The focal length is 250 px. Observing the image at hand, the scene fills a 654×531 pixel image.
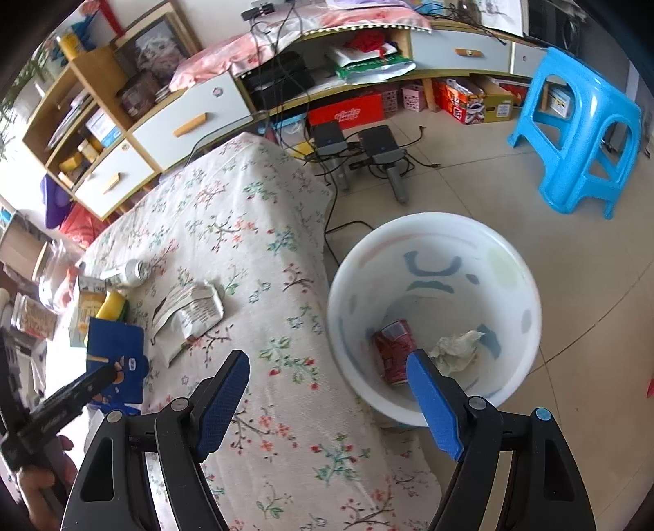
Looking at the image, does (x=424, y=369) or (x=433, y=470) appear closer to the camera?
(x=424, y=369)

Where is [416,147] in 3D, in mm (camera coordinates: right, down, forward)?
(285, -453, 689)

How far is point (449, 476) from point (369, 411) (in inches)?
14.52

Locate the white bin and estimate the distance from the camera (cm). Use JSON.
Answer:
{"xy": [511, 262], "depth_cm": 18.2}

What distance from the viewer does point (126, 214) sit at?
361 mm

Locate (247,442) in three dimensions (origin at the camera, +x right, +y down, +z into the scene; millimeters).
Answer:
(-64, 121, 163)

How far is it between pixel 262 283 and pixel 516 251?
0.762 feet

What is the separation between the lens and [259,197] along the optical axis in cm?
27.1

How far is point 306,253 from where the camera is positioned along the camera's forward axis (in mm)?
250

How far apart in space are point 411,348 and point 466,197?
1.634 ft

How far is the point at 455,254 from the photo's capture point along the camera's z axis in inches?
9.87

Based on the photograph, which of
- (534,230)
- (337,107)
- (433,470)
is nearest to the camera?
(433,470)

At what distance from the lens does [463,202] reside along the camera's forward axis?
570 mm

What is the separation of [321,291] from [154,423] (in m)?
0.18

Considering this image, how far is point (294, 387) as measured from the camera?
174 mm

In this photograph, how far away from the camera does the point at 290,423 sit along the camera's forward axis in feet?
0.53

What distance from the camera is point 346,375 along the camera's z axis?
0.601ft
